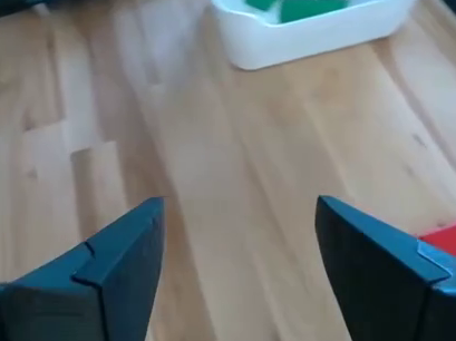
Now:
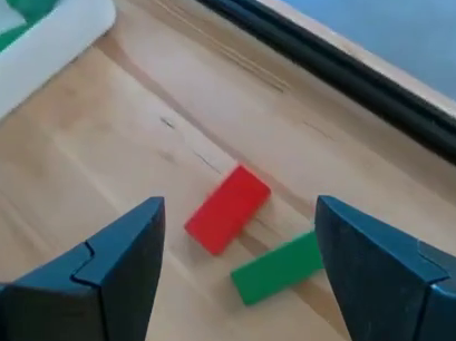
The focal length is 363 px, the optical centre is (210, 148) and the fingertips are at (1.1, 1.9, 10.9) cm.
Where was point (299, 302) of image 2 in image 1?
out of view
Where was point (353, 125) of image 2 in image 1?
out of view
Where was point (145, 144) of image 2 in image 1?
[391, 150]
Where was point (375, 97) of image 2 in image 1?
out of view
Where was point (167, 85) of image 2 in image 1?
[430, 109]
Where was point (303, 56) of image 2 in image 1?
out of view
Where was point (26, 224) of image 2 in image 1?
[259, 165]
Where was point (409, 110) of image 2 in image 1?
out of view
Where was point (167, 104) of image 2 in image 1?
[424, 125]
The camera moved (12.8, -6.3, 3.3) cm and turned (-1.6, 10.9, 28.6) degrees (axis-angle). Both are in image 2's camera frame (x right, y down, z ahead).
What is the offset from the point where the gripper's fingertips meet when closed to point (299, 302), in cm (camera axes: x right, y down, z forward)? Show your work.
Same point in image 1: out of view, so can't triangulate
Depth by eye ≈ 23.8 cm
Right of the camera = (x - centre x) · depth / focal length = (299 - 210) · 23.8 / 363 = 5.8 cm
Down from the camera = (y - centre y) · depth / focal length = (302 - 148) · 23.8 / 363 = 10.1 cm
From the fingertips = (right, down, depth) - fingertips = (5.8, 10.1, 23.8) - (1.1, 1.9, 10.9) = (4.7, 8.2, 12.9) cm
Would closing now pinch that exact spot? no
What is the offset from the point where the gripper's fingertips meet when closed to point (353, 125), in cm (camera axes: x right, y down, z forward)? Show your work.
Same point in image 1: out of view, so can't triangulate
Depth by eye ≈ 27.5 cm
Right of the camera = (x - centre x) · depth / focal length = (353 - 210) · 27.5 / 363 = 10.8 cm
Down from the camera = (y - centre y) · depth / focal length = (125 - 148) · 27.5 / 363 = -1.7 cm
From the fingertips = (right, down, depth) - fingertips = (10.8, -1.7, 27.5) - (1.1, 1.9, 10.9) = (9.7, -3.6, 16.6) cm
Would closing now pinch that exact spot? no
